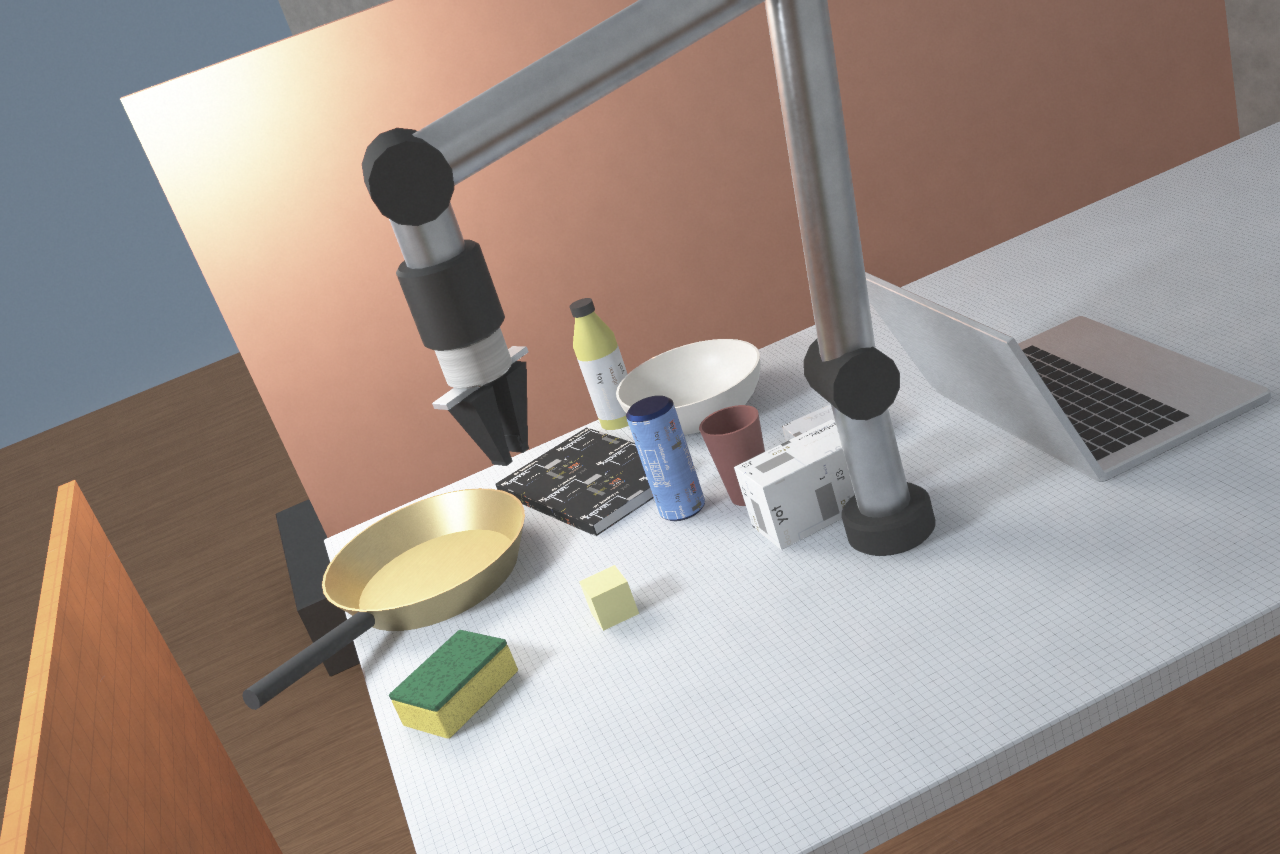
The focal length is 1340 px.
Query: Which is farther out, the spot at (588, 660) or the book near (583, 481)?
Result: the book near (583, 481)
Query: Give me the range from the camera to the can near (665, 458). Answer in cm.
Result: 143 centimeters
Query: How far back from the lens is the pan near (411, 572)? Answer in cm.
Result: 155 centimeters
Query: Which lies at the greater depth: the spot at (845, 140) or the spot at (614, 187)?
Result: the spot at (614, 187)
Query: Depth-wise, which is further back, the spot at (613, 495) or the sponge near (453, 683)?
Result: the spot at (613, 495)
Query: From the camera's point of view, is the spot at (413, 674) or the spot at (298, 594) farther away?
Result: the spot at (298, 594)
